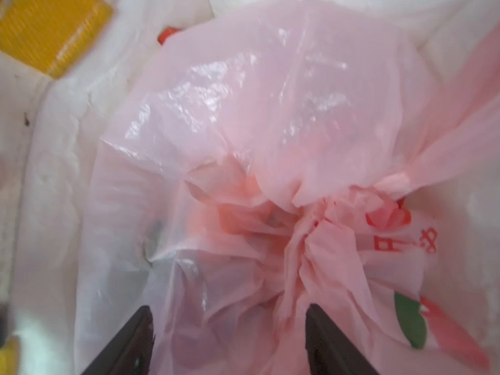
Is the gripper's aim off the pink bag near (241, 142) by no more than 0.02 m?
No.
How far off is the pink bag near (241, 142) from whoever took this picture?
0.135 m.
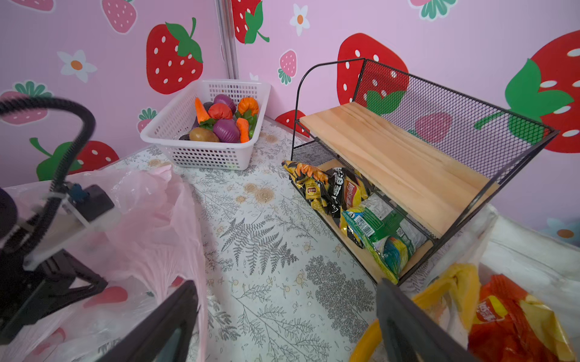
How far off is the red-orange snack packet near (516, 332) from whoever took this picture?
0.179 m.
